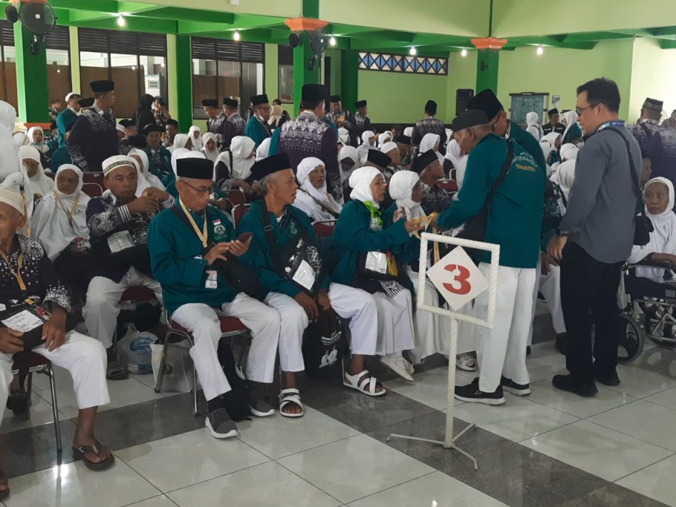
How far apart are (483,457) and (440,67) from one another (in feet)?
71.3

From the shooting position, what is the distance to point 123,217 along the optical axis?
4.22m

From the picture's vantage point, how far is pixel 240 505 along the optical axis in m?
2.88

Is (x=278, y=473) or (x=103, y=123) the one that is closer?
(x=278, y=473)

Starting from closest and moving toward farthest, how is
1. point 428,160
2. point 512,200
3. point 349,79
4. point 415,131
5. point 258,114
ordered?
point 512,200 → point 428,160 → point 258,114 → point 415,131 → point 349,79

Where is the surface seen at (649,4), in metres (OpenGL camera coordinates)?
(5.10, 4.07, -12.09)

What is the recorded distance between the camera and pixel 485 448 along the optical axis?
3413mm

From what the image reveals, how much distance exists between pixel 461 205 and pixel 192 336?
1.48 metres

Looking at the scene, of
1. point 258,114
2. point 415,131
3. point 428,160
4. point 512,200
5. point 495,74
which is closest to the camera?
point 512,200

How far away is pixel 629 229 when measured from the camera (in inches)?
157

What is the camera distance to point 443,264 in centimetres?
322

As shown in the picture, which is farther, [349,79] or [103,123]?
[349,79]

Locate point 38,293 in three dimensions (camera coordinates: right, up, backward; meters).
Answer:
(-1.31, -0.17, -3.30)

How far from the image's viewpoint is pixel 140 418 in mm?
3711

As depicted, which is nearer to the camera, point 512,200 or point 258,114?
point 512,200

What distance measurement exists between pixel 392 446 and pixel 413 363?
1.12 m

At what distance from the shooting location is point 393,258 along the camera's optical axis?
4337 millimetres

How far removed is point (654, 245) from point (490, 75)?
1144 cm

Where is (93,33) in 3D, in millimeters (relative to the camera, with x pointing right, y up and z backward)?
(-5408, 4868, -16647)

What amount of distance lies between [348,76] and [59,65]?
26.0 ft

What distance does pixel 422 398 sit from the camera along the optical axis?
4.08m

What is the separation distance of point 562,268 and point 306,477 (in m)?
1.93

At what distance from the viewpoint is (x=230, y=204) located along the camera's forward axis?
17.8ft
